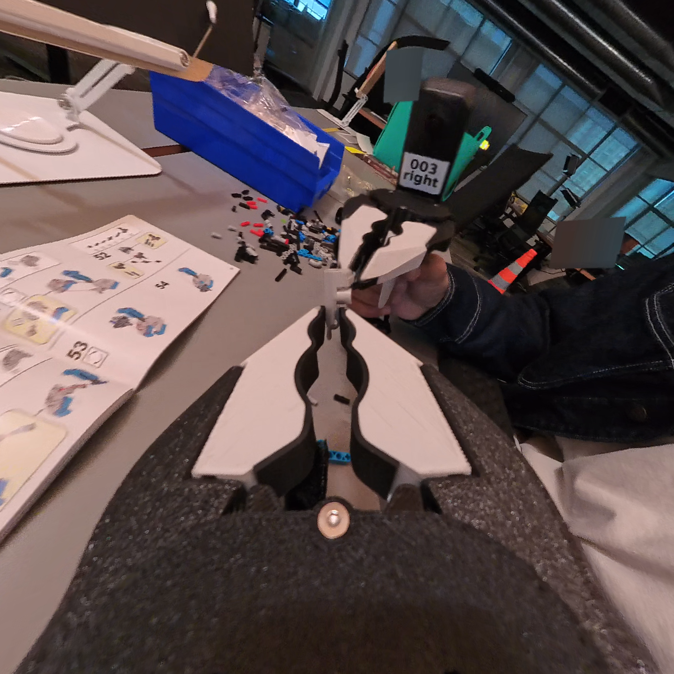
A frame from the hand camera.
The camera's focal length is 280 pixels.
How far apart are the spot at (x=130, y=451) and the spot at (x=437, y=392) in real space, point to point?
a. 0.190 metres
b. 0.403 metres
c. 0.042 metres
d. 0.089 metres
a
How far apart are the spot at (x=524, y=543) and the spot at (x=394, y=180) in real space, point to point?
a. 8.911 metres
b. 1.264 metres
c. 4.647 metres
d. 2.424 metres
b
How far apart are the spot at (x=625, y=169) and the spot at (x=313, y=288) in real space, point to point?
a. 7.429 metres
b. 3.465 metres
a
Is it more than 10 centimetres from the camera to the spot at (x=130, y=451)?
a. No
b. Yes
b
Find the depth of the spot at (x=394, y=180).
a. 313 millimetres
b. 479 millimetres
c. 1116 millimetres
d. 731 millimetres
c
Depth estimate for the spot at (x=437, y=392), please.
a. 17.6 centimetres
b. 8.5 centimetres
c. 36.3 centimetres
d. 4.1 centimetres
b
